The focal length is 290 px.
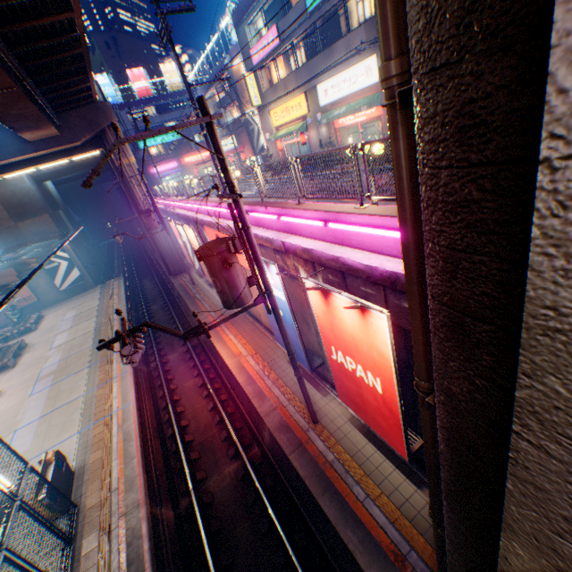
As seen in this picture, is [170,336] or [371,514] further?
[170,336]

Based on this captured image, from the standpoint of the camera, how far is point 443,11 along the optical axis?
41.9 inches

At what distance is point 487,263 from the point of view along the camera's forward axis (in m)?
1.34

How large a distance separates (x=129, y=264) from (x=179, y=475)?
42750 mm

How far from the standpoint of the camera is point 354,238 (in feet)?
20.9

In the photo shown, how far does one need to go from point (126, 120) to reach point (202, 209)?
1808 inches

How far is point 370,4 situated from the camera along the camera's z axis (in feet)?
48.3

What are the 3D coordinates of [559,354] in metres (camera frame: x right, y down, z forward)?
(0.85, 0.21, 0.88)

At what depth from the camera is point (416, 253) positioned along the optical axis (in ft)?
6.99

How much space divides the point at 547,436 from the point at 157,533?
1172 centimetres

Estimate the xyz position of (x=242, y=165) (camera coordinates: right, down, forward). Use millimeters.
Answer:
(-5930, -16445, 39125)

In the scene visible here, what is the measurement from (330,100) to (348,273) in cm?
1776

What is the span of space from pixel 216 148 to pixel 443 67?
573cm

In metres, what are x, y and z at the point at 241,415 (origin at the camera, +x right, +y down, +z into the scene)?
(-2.02, 5.91, 13.09)

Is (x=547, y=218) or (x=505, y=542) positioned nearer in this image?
(x=547, y=218)

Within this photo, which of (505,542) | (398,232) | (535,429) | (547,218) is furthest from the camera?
(398,232)

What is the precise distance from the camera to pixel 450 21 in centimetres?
106

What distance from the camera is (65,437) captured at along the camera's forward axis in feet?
42.4

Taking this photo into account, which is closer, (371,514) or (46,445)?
(371,514)

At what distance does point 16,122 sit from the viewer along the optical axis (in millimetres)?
16359

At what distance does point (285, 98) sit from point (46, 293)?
32.5 meters

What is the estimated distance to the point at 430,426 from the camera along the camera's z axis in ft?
9.88

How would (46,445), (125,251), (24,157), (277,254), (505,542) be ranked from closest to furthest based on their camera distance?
1. (505,542)
2. (277,254)
3. (46,445)
4. (24,157)
5. (125,251)
